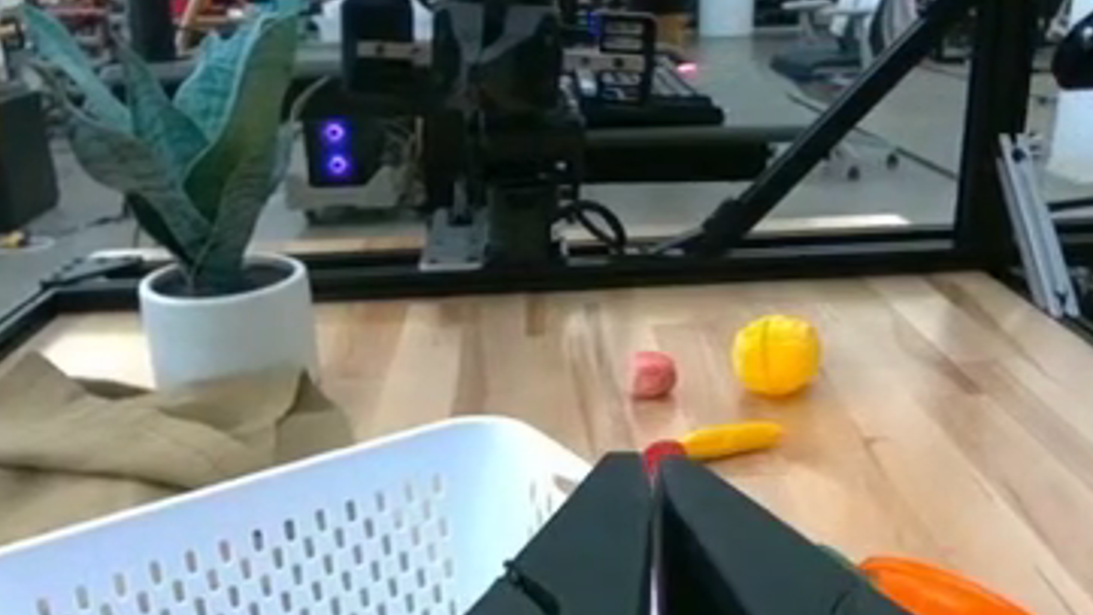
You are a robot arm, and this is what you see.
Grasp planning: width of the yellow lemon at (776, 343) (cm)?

4.6cm

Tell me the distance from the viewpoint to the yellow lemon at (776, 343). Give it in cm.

53.4cm

